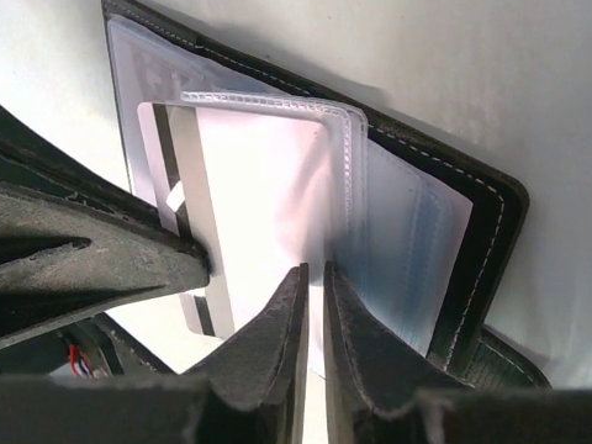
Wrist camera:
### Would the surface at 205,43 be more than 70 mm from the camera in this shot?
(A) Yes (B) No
A

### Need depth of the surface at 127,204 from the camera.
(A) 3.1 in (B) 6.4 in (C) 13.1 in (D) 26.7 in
B

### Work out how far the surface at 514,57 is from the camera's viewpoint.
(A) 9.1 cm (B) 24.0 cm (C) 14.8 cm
A

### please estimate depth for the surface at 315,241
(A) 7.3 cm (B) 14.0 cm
B

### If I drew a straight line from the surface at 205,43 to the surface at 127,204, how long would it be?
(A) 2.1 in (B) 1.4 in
A

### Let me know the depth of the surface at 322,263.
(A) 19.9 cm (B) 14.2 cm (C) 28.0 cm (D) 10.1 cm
B

